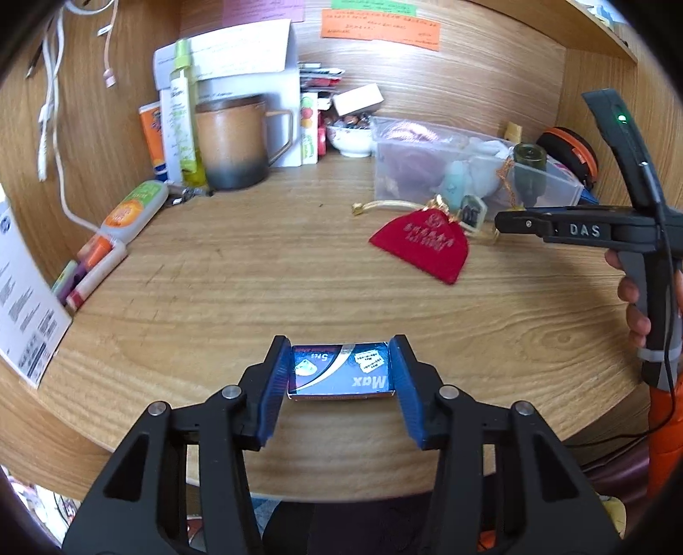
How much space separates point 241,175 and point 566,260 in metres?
0.393

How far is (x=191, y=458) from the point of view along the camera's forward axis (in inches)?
3.46

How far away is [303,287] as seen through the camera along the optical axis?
0.176 metres

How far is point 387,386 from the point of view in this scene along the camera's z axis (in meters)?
0.110

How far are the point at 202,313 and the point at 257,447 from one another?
116 mm

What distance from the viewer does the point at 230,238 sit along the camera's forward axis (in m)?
0.218

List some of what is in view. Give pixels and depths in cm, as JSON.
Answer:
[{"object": "small blue box", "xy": [341, 375], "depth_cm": 11.2}, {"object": "brown mug", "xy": [233, 143], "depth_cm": 25.3}, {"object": "red pouch", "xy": [423, 245], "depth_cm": 19.8}]

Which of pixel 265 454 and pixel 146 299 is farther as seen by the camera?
pixel 146 299

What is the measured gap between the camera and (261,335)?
14.5cm

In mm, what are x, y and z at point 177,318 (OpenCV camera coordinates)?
(-110, 28, 150)

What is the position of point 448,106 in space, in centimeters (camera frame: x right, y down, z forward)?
(20.2, -32.3, 39.4)

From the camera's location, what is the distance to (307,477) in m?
0.088

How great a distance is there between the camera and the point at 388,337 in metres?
0.147

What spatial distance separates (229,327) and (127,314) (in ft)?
0.302

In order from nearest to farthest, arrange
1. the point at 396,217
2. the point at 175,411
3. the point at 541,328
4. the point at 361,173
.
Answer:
1. the point at 175,411
2. the point at 541,328
3. the point at 396,217
4. the point at 361,173

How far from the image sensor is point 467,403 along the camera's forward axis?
0.068 m

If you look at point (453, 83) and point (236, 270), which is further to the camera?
point (453, 83)

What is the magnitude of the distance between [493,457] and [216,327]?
172 mm
